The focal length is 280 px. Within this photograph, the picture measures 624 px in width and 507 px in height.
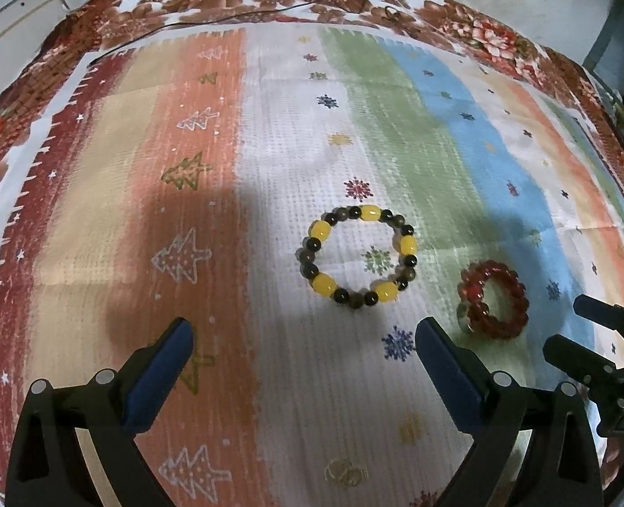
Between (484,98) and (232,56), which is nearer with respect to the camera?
(232,56)

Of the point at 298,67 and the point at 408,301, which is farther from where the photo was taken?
the point at 298,67

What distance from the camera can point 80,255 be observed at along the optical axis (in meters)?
0.151

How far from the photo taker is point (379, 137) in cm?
24.0

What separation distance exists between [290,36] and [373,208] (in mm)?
329

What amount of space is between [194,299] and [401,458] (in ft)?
0.527

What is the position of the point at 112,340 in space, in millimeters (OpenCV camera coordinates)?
(-123, 56, 132)

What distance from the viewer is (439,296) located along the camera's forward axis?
178mm

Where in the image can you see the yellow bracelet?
(359, 255)

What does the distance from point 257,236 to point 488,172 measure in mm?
249

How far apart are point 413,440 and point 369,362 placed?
61 millimetres

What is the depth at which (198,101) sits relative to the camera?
231 millimetres

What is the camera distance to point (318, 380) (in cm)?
14.4

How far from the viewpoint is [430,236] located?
199 mm

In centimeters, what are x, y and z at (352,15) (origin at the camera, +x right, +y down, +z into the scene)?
(9.1, -50.2, 41.5)

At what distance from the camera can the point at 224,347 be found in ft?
0.475

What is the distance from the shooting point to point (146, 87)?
23.8cm

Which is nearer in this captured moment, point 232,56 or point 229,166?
point 229,166
